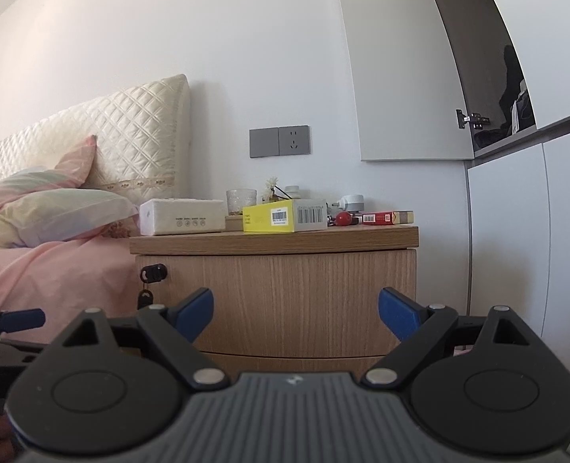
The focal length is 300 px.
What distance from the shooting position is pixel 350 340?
36.0cm

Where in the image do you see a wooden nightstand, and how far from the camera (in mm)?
[275,289], 374 mm

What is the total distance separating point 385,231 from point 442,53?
2.549ft

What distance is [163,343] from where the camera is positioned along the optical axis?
70 mm

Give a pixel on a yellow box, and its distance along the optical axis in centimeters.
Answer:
(269, 219), 40.5 centimeters

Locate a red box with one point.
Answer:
(379, 218)

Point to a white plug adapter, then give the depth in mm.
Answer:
[351, 203], 740 mm

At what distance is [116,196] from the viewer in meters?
0.56

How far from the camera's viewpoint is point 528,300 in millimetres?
461

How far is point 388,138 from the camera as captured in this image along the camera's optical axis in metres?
0.76

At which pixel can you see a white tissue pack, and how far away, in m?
(182,215), 0.467 m

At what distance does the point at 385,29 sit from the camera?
0.74m

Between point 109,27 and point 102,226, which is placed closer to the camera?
point 102,226

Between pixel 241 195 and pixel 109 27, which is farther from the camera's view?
pixel 109 27

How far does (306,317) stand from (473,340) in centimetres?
30.4

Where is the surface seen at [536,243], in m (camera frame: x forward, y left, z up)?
(0.439, -0.509, -0.030)

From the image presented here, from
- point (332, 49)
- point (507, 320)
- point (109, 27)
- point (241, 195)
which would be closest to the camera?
point (507, 320)

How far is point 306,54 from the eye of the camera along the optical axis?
0.80 metres

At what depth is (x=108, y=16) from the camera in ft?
2.91

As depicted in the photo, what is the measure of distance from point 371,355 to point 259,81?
80.9 centimetres

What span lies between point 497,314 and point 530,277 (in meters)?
0.60

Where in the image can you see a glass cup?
(242, 201)

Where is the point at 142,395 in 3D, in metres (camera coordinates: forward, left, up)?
(0.048, 0.029, -0.033)
